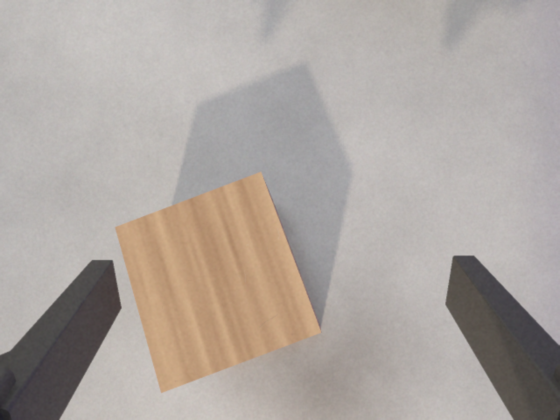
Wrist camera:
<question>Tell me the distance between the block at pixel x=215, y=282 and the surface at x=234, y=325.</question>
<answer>0.018m</answer>
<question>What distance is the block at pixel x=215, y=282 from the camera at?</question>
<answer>0.167m</answer>
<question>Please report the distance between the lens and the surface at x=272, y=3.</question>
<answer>0.253m</answer>
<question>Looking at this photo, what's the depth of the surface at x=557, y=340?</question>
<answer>0.201m</answer>
